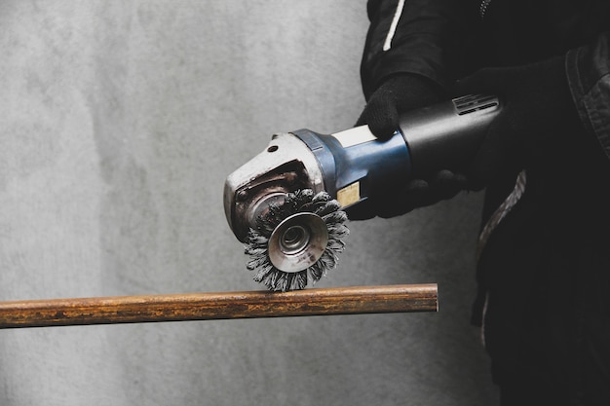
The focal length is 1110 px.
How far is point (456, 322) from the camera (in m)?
1.345
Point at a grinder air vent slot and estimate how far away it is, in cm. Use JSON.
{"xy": [475, 103], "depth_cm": 102.7}
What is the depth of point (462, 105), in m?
1.029
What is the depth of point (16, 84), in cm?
127.5
